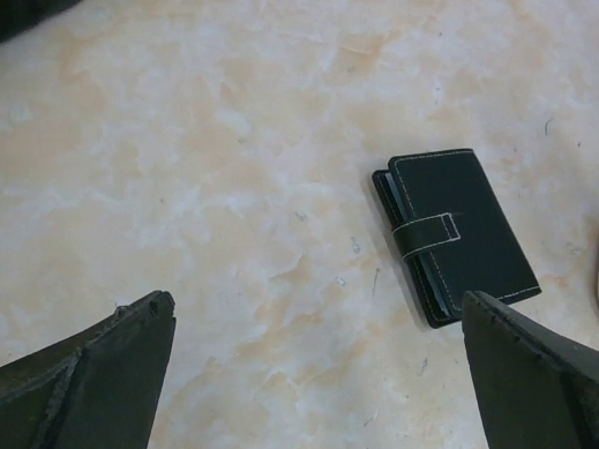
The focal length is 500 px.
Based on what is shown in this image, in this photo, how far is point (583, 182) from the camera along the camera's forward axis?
355 millimetres

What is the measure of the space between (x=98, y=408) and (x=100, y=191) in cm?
21.4

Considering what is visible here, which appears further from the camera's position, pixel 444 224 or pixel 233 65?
pixel 233 65

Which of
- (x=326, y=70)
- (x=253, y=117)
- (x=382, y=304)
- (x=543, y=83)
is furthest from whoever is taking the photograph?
(x=543, y=83)

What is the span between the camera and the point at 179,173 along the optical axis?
305 mm

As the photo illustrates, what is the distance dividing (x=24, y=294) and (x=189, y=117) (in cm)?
14.1

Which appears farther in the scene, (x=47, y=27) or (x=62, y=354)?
(x=47, y=27)

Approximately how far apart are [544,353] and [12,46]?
0.348 m

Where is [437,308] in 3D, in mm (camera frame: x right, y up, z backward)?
(78, -48, -278)

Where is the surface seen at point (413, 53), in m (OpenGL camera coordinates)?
(0.086, 0.128, -0.375)

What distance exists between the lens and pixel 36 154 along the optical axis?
294 mm

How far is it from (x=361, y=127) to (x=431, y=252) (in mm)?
104

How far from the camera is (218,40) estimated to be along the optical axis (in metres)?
0.349

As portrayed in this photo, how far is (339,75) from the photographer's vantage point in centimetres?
35.5

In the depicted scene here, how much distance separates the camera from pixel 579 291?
0.320m

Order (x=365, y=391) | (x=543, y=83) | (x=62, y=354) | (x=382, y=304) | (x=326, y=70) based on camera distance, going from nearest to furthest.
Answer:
(x=62, y=354) → (x=365, y=391) → (x=382, y=304) → (x=326, y=70) → (x=543, y=83)

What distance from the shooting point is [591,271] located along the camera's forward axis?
12.86 inches

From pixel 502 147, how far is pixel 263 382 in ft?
0.771

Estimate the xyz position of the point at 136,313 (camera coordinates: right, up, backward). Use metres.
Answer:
(-0.040, -0.022, -0.124)

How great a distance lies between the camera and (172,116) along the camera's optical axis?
1.048 feet

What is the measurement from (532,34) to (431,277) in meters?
0.253

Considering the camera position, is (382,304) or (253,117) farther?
(253,117)

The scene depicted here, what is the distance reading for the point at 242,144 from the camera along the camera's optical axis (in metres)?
0.320
